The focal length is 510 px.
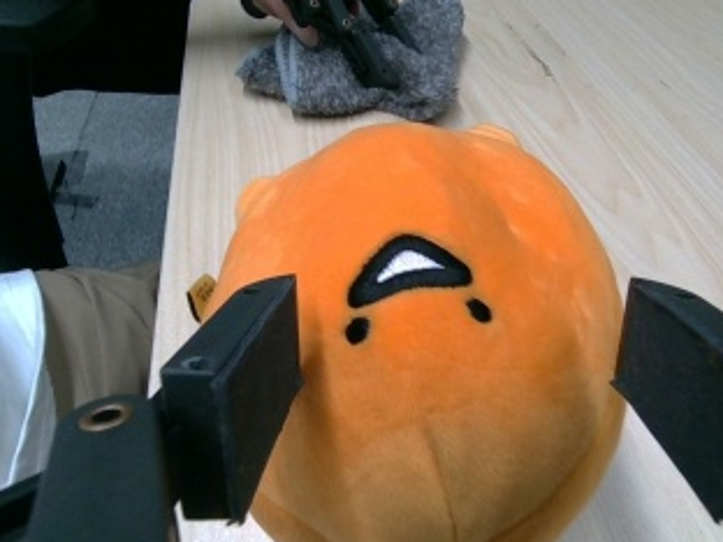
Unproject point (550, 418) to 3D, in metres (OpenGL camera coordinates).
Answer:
(0.035, -0.027, -0.089)

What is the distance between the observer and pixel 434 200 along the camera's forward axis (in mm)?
101

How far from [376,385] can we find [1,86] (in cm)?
41.3

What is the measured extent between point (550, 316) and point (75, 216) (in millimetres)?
1367

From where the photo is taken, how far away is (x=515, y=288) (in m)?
0.094

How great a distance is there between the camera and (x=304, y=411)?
0.095m

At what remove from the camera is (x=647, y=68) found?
36.6cm

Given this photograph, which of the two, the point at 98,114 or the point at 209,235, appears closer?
the point at 209,235

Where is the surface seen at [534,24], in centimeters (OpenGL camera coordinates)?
(14.8, 21.1, -41.7)

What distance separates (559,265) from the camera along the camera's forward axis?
10.4cm

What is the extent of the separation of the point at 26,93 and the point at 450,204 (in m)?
0.416

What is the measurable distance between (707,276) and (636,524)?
0.133 meters

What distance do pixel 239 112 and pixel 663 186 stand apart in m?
0.265

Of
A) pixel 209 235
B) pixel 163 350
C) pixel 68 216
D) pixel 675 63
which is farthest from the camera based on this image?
pixel 68 216

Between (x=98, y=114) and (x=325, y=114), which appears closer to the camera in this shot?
(x=325, y=114)

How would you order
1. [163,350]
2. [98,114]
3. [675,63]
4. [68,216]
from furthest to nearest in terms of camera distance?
[98,114] → [68,216] → [675,63] → [163,350]

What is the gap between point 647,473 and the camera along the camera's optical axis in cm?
17.3

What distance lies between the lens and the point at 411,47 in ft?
1.101

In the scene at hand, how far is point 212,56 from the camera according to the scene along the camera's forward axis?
384mm

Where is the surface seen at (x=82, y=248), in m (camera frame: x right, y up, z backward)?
(-0.618, 0.049, -1.184)

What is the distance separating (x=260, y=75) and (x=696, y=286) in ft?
0.930

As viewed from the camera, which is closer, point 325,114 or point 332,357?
point 332,357

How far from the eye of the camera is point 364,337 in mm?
92
